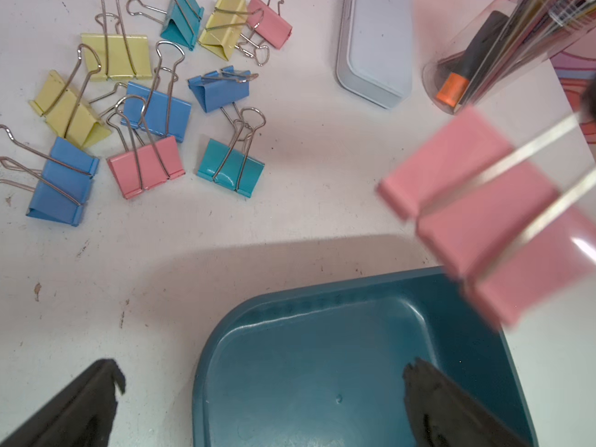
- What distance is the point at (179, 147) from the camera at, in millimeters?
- 254 mm
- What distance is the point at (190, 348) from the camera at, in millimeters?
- 217 mm
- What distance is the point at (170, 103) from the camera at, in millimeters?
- 237 mm
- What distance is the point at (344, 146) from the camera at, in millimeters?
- 339 mm
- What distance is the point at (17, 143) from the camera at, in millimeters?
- 195 mm
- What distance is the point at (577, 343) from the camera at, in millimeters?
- 418 mm
